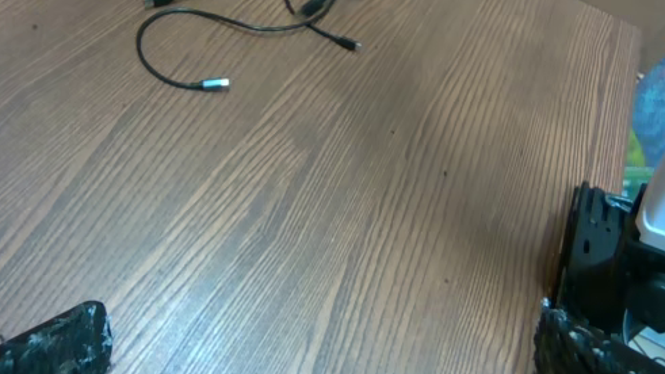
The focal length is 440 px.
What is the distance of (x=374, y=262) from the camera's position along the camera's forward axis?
1.452ft

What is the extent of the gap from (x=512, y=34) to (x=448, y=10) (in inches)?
4.10

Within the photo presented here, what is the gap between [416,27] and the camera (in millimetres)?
626

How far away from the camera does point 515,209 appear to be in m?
0.507

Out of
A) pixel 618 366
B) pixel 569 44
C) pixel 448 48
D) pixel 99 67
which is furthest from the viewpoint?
pixel 569 44

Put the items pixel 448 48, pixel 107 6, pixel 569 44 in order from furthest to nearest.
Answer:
pixel 569 44, pixel 448 48, pixel 107 6

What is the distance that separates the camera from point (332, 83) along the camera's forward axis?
0.546 meters

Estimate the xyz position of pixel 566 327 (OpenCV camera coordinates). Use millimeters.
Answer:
(45, 27, 85)

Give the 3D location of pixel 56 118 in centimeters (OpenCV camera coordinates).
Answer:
(-28.8, -7.1, 45.0)

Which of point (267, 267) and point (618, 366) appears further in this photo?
point (267, 267)

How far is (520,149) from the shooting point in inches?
21.74

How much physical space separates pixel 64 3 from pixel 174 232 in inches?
13.38

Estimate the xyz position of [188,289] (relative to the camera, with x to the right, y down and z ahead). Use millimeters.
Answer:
(-129, 91, 395)

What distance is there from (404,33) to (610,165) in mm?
326

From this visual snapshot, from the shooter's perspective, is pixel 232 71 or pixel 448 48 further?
pixel 448 48

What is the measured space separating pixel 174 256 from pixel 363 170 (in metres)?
0.217

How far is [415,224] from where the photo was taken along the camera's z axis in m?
0.472

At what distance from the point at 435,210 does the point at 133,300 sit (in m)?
0.312

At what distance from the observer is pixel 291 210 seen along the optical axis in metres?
0.452

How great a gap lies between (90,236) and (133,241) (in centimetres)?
3.8

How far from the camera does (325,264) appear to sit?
431mm

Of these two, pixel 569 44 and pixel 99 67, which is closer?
pixel 99 67

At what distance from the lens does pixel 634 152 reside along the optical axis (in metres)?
0.942
